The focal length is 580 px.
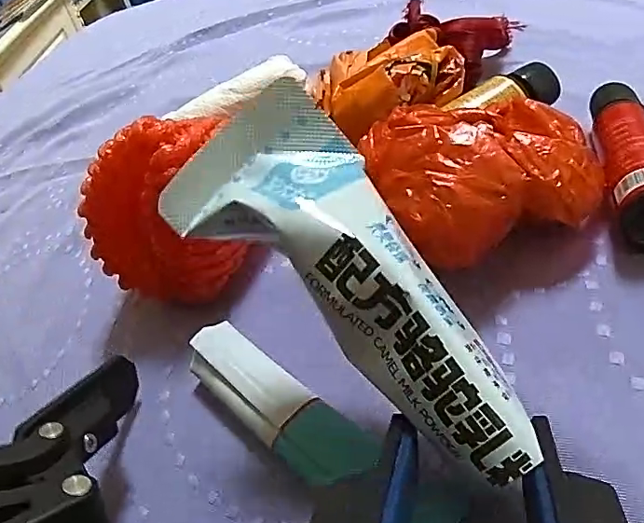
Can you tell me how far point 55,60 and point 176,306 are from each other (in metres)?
0.487

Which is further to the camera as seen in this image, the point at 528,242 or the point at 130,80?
the point at 130,80

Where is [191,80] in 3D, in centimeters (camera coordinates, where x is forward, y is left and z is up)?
(35.2, 8.8, 11.4)

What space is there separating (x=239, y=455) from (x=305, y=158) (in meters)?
0.091

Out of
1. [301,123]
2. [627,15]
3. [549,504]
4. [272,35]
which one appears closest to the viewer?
[549,504]

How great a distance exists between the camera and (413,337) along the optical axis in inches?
3.70

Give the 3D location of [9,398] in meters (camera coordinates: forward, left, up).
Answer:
(0.209, 0.133, -0.052)

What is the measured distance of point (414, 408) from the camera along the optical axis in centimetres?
9.9

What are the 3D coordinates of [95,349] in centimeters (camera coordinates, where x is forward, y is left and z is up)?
(20.8, 8.9, -3.1)

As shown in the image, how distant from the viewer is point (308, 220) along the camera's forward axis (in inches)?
3.68

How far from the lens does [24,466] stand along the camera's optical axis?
11.8cm

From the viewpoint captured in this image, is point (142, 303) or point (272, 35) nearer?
point (142, 303)

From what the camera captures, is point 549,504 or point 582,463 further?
point 582,463

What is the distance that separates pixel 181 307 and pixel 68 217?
0.125m

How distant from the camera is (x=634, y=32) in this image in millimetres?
237

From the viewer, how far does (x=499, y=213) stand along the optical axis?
5.73 inches

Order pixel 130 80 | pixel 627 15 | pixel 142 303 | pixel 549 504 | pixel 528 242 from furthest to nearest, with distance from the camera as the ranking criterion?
pixel 130 80 → pixel 627 15 → pixel 142 303 → pixel 528 242 → pixel 549 504

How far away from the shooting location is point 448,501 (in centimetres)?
12.2

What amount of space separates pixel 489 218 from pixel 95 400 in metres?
0.121

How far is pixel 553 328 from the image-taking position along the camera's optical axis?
14.4 cm

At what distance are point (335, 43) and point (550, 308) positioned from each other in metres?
0.228

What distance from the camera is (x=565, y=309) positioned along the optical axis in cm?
14.7

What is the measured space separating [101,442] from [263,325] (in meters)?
0.064
